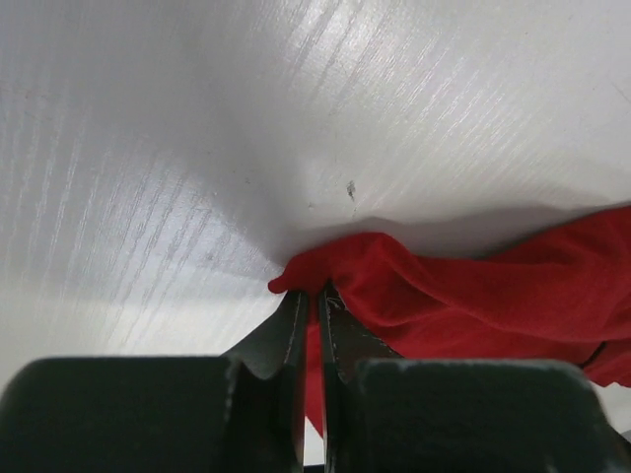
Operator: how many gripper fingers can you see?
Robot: Two gripper fingers are visible.
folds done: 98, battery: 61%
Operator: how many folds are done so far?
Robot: 98 folds are done so far.
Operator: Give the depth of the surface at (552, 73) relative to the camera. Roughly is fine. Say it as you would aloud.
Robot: four inches
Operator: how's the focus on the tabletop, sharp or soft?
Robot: A bit soft and grainy.
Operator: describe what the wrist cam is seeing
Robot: Dark gripper jaws come in from the bottom of the frame, closed or nearly closed at a piece of red fabric. The fabric is folded and runs off to the right. It's on a pale, light-coloured surface with soft shadows and a small dark mark.
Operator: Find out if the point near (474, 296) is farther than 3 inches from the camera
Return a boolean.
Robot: true
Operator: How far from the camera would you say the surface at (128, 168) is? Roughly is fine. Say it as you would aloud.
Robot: four inches
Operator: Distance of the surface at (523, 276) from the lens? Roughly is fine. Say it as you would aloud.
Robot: six inches
